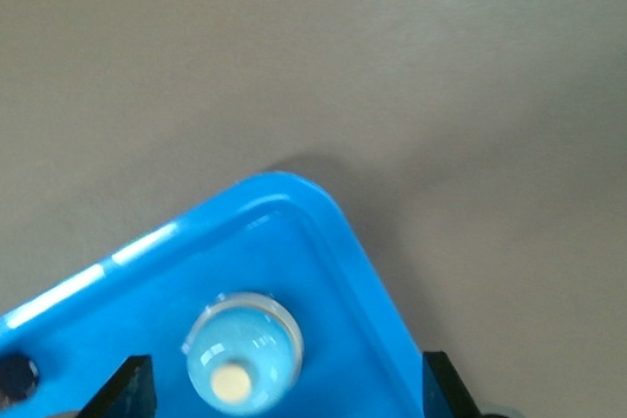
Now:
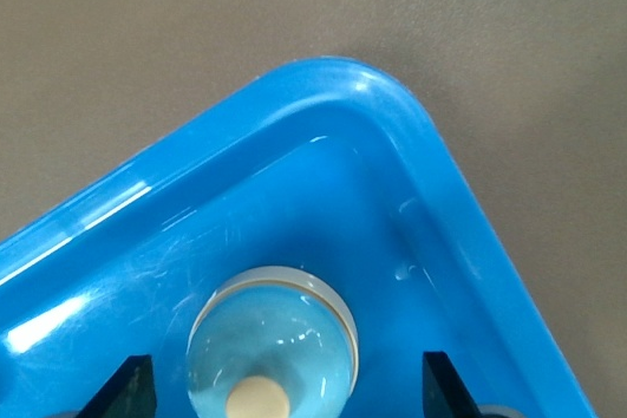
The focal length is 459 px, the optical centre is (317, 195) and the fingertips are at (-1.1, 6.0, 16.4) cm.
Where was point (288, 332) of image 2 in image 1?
[254, 338]
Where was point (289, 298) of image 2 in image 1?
[257, 316]
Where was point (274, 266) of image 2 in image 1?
[249, 292]
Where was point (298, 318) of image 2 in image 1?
[260, 329]
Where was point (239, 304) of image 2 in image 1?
[224, 318]
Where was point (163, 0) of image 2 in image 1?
[180, 117]
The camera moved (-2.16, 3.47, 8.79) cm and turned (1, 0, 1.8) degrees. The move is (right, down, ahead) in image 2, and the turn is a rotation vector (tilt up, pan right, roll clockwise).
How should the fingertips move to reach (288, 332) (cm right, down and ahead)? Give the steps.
Same point in image 1: (254, 338)
Lens distortion: small
Corrected for the turn = (254, 338) rotated by (-1, 0, -1.8) degrees = (258, 349)
Shift in x = 258 - 288 = -30 px
Pixels from centre = 258 - 317 = -59 px
Depth = (focal length * move right - pixels from centre * move ahead) / shift = (459 * (-2.16) - (-59) * 8.79) / (-30) = (-991.44 - (-518.61)) / (-30) = -472.83 / (-30) = 15.8 cm
Right of the camera = (x - centre x) * depth / focal length = (288 - 317) * 15.8 / 459 = -1.0 cm
Down from the camera = (y - centre y) * depth / focal length = (332 - 195) * 15.8 / 459 = 4.7 cm
From the fingertips = (right, down, depth) - fingertips = (-1.0, 4.7, 15.8) - (-1.1, 6.0, 16.4) = (0.1, -1.3, -0.6) cm
Between the fingers? maybe
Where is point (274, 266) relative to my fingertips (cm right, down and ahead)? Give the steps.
Same point in image 1: (249, 292)
Lens distortion: small
Corrected for the turn = (249, 292) rotated by (-1, 0, -1.8) degrees = (252, 302)
Shift in y = 302 - 266 = 36 px
Pixels from centre = 302 - 195 = 107 px
Depth = (focal length * move down - pixels from centre * move ahead) / shift = (459 * 3.47 - 107 * 8.79) / 36 = (1592.73 - 940.53) / 36 = 652.2 / 36 = 18.1 cm
Right of the camera = (x - centre x) * depth / focal length = (274 - 317) * 18.1 / 459 = -1.7 cm
Down from the camera = (y - centre y) * depth / focal length = (266 - 195) * 18.1 / 459 = 2.8 cm
From the fingertips = (right, down, depth) - fingertips = (-1.7, 2.8, 18.1) - (-1.1, 6.0, 16.4) = (-0.6, -3.2, 1.7) cm
Between the fingers? no
